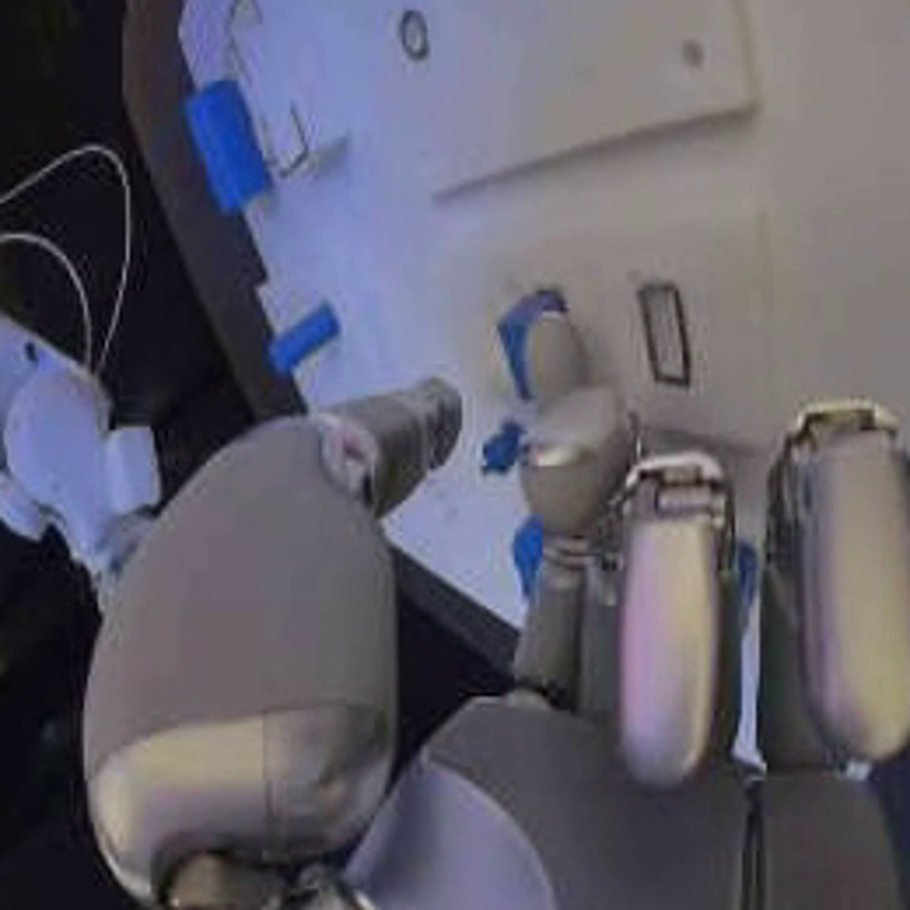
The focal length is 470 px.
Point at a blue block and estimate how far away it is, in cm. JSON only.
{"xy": [222, 124], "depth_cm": 21.3}
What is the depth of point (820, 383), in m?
0.10
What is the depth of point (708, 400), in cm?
11.6
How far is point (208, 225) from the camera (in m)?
0.41
